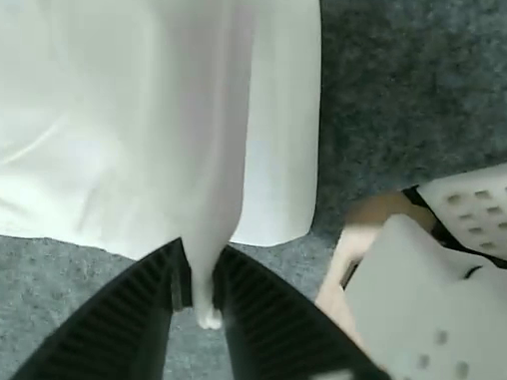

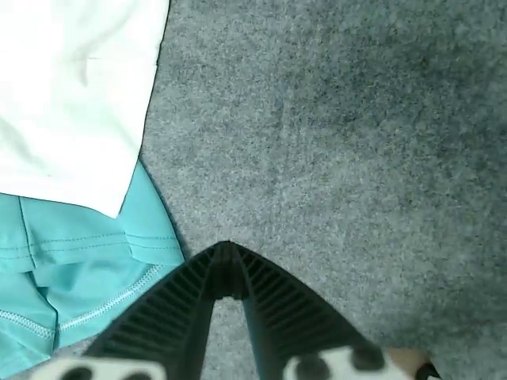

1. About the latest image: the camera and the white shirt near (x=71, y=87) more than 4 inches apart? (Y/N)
Y.
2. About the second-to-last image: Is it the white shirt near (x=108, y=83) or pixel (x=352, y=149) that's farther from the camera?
Pixel (x=352, y=149).
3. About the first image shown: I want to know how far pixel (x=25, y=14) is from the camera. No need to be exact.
About 6 inches.
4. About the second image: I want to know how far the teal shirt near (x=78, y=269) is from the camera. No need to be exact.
About 10 inches.
